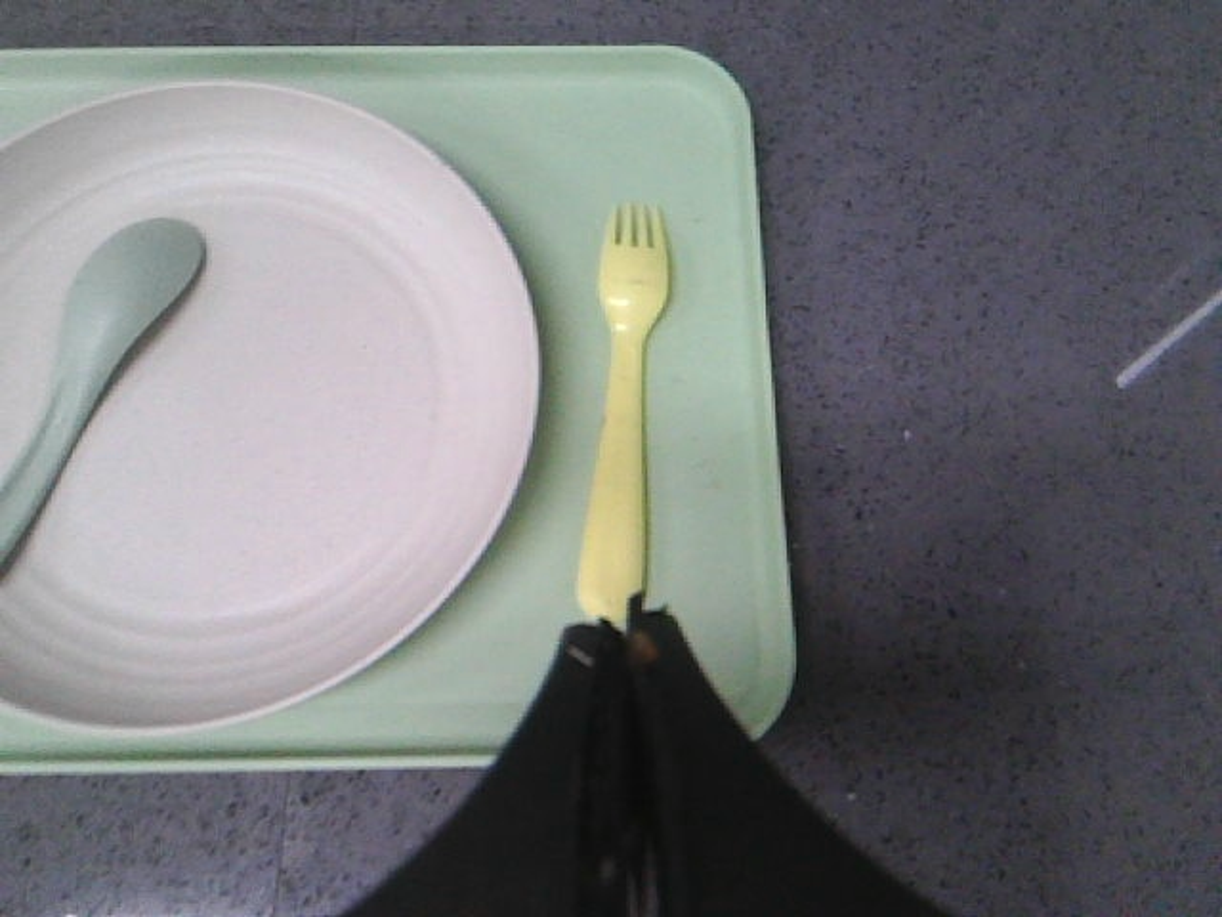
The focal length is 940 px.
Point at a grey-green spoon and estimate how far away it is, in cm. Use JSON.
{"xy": [146, 266], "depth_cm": 33.3}
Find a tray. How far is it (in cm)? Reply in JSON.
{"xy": [558, 132], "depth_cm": 37.1}
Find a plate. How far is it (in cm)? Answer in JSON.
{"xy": [287, 482], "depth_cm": 32.3}
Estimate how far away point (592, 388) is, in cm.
33.7
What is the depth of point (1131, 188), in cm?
37.0
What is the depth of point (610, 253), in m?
0.348
